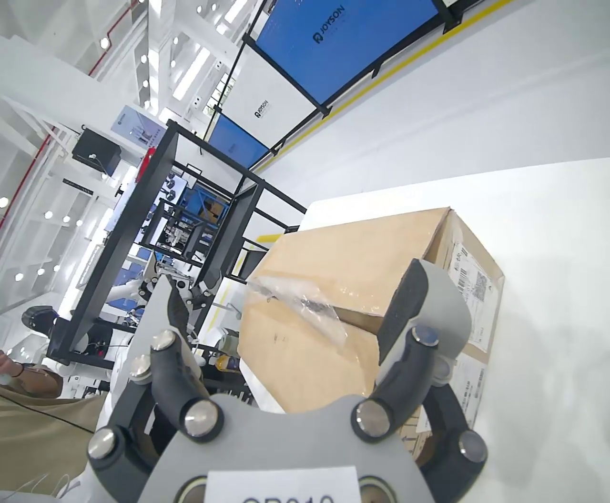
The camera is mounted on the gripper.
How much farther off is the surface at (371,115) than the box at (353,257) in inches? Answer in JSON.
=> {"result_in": 67.7}
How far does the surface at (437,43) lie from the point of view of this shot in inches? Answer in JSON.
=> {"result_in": 63.8}
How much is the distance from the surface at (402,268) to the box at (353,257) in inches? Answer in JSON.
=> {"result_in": 2.5}
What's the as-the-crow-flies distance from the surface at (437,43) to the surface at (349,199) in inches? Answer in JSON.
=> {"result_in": 77.7}
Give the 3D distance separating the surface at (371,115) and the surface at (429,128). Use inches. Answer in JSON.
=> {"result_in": 29.6}
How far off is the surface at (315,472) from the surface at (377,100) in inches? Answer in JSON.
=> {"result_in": 97.8}
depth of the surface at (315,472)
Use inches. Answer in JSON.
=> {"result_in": 1.9}
